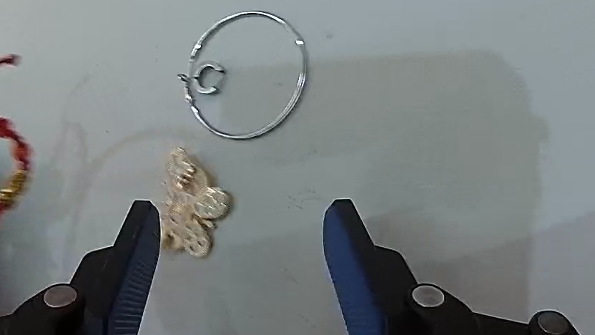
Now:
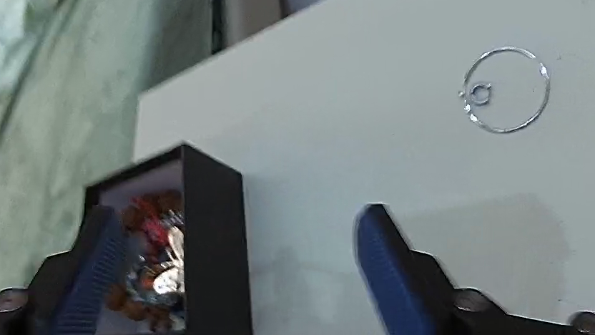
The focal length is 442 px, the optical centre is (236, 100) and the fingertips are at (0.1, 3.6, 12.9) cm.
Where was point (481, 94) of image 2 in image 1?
[209, 79]
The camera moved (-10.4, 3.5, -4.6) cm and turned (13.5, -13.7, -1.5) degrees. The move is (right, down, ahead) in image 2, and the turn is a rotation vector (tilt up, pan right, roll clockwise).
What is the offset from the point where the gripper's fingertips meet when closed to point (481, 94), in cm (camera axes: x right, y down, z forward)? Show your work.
Match in image 1: (209, 79)
Lens distortion: too large to triangulate
Estimated depth: about 21.7 cm
Right of the camera: about 13.5 cm
Down from the camera: about -0.3 cm
From the fingertips = (right, down, depth) - fingertips = (13.5, -0.3, 21.7) - (0.1, 3.6, 12.9) = (13.4, -3.9, 8.8) cm
Is that point where the fingertips would close? no
